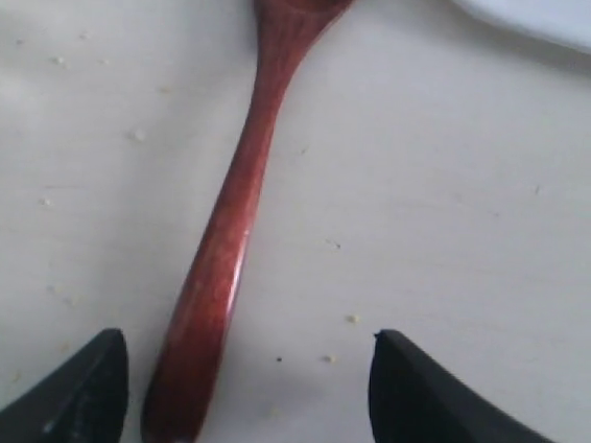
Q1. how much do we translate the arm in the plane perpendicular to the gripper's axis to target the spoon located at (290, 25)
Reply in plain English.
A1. 0.01 m right and 0.07 m up.

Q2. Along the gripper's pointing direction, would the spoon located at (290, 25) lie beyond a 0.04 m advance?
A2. yes

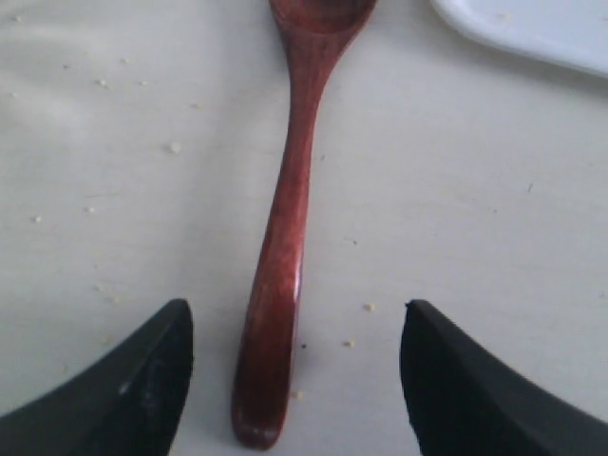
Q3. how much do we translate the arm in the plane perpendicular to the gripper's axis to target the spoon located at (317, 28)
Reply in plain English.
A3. 0.01 m right and 0.07 m up.

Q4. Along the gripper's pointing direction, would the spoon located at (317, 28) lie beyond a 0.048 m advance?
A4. yes

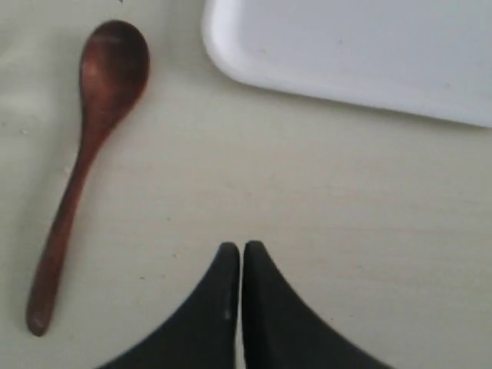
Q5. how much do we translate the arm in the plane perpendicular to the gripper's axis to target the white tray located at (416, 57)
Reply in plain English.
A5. 0.10 m right and 0.06 m up.

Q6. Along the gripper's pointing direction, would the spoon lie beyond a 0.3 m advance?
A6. no

